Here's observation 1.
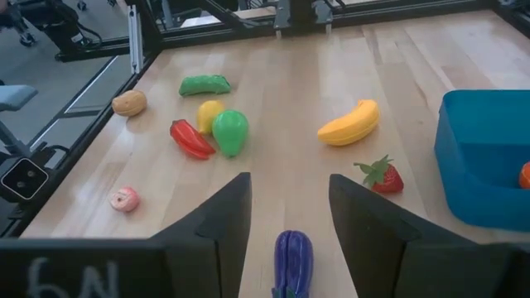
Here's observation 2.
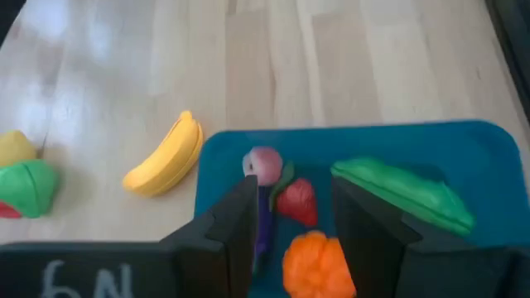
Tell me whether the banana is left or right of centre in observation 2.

left

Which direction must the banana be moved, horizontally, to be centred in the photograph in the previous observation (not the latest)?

left

